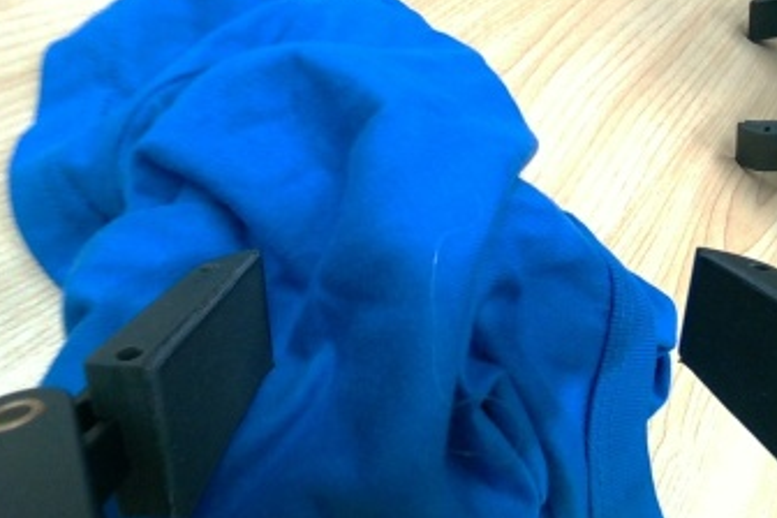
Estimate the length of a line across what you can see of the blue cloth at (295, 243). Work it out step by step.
Real size ≈ 13.9 cm
Opposite edges: (28, 242), (602, 246)
Apparent size = sqrt((602 - 28)^2 + (246 - 242)^2) = 574 px
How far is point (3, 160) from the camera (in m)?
0.135
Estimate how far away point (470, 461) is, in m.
0.088
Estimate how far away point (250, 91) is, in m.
0.101
